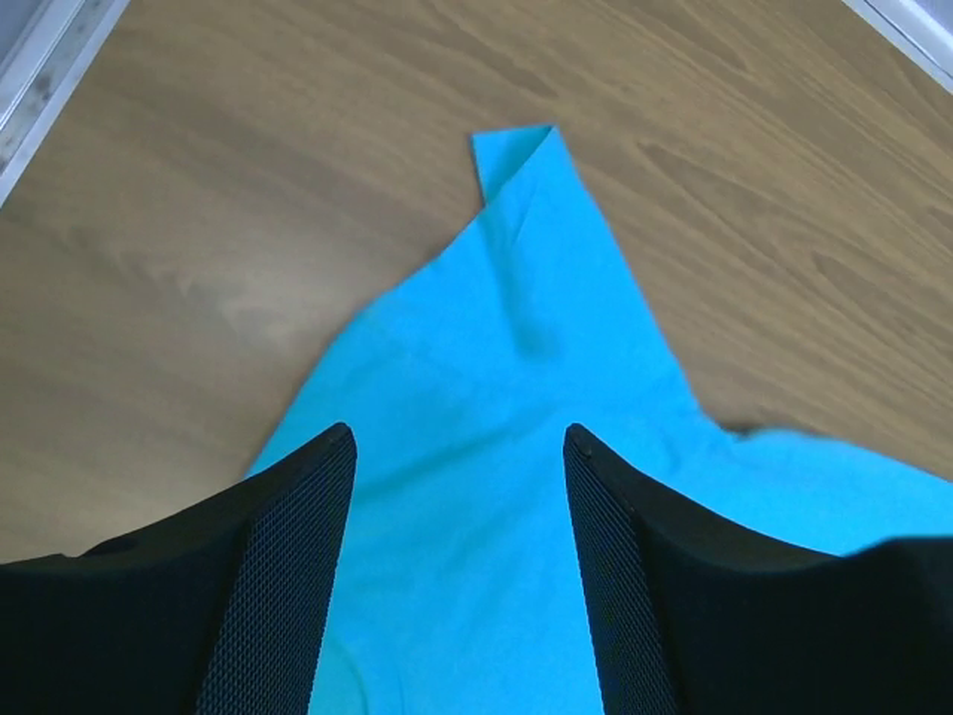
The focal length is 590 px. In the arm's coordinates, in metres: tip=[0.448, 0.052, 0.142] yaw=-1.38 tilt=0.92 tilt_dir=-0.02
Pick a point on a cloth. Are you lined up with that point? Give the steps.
Cloth: pixel (524, 334)
Spot straight below the gripper: (395, 409)
Error right in the image ≈ 0.063 m
Error up in the image ≈ 0.035 m
Image right, in the arm's axes = (cos(yaw), sin(yaw)) = (cos(-1.38), sin(-1.38)) = (0.190, -0.982)
Image up, in the arm's axes = (-sin(yaw), cos(yaw)) = (0.982, 0.190)
Move = error right · image right + error up · image up = 0.063 · (0.190, -0.982) + 0.035 · (0.982, 0.190) = (0.046, -0.055) m
New position = tip + move = (0.448, 0.052) + (0.046, -0.055) = (0.494, -0.003) m
Length of the move = √(0.046² + (-0.055)²) = 0.072 m
Lined up (within 0.02 m)? 0.072 ≥ 0.02, so no
